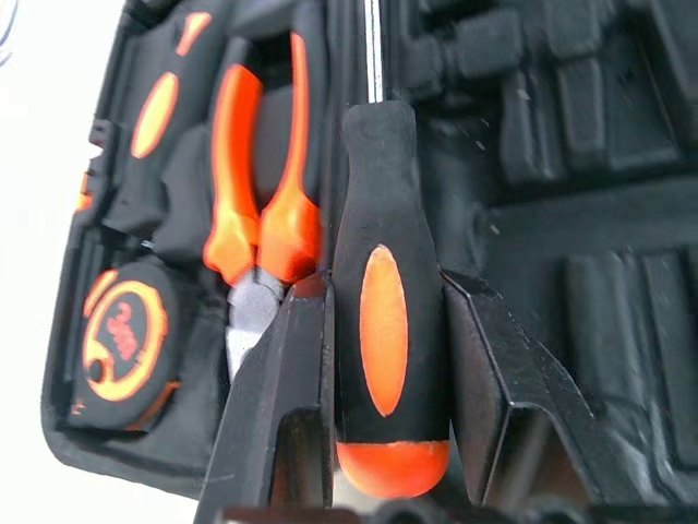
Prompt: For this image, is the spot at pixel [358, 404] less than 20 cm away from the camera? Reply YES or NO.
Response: YES

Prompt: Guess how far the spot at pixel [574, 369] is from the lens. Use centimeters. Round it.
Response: 10

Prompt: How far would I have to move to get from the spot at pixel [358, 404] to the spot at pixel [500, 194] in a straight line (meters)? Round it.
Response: 0.07

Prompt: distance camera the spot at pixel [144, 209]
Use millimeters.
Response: 173

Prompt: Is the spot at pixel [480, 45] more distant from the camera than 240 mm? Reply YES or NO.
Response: NO

